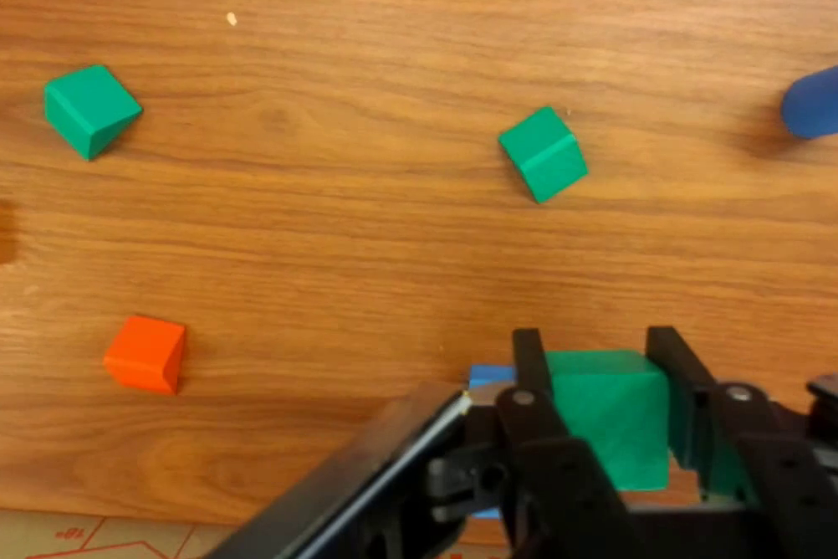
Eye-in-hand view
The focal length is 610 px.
If someone looks at a mirrored copy of this photo, which side, right or left, should they search for the green cube at column 91, row 110? right
If the green cube at column 91, row 110 were shoved to the right across the picture, would it head toward the middle or the edge? the middle
